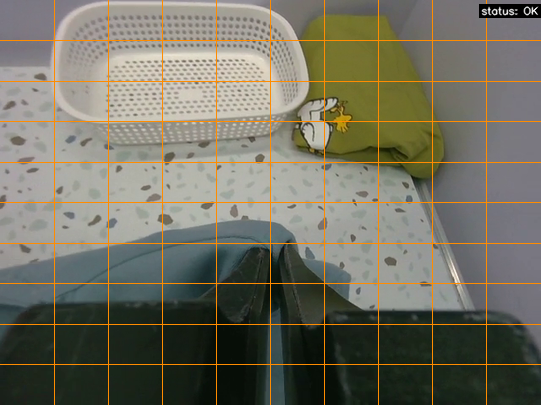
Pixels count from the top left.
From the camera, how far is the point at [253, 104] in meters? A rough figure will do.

0.57

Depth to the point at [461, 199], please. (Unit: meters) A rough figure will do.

0.52

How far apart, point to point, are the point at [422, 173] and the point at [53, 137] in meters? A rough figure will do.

0.58

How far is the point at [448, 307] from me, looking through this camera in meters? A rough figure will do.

0.47

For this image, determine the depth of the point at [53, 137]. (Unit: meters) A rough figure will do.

0.49

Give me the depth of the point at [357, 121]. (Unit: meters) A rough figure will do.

0.50

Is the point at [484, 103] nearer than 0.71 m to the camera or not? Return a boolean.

true

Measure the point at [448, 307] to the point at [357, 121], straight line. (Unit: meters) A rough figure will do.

0.30

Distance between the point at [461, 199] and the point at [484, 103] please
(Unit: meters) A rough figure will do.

0.15

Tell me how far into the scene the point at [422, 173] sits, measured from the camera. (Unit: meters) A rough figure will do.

0.55

